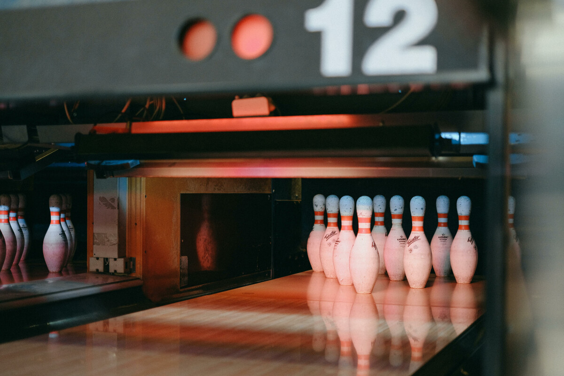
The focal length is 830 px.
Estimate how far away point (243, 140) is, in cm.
252.2
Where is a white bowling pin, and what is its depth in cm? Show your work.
Position in the image: (364, 251)
Endpoints: (364, 195), (364, 293)
Size in pixels = 293 - 195 = 98 px
True size: about 38.0 cm
Distance from the camera = focal length * true size / size in pixels = 830 * 38.0 / 98 = 321.8 cm
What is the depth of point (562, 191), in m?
1.66
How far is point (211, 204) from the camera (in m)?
4.10
